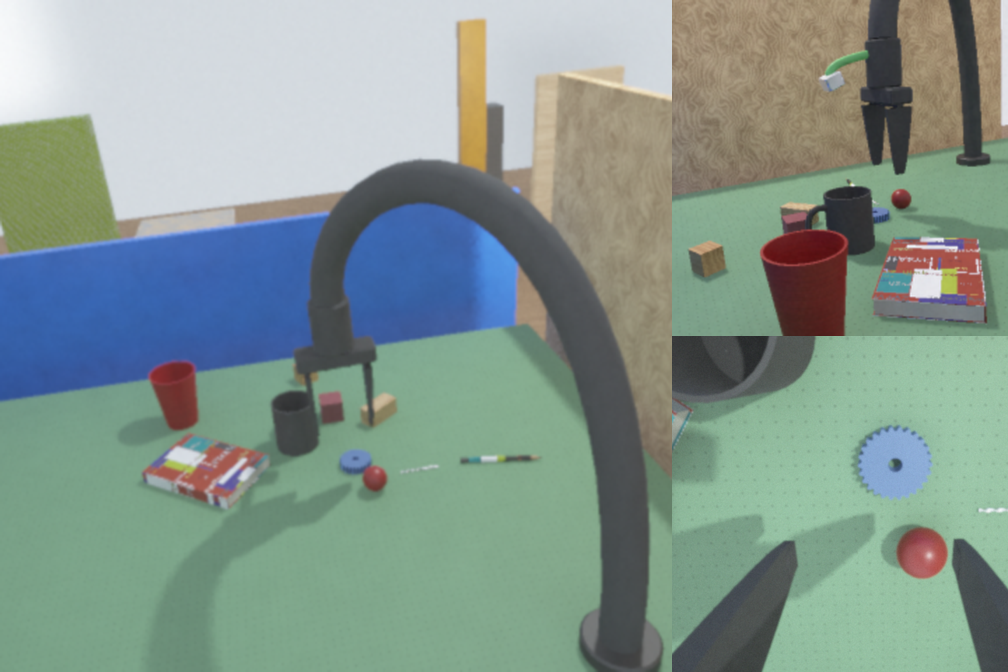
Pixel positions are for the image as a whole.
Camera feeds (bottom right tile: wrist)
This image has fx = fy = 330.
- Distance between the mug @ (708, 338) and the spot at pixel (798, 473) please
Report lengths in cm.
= 10.2
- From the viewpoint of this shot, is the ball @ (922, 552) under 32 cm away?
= yes
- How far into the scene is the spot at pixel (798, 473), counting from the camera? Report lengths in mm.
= 258
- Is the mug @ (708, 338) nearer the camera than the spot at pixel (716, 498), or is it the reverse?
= mug @ (708, 338)
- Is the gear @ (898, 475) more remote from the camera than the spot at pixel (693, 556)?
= no
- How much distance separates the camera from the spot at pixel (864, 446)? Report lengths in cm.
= 23.5
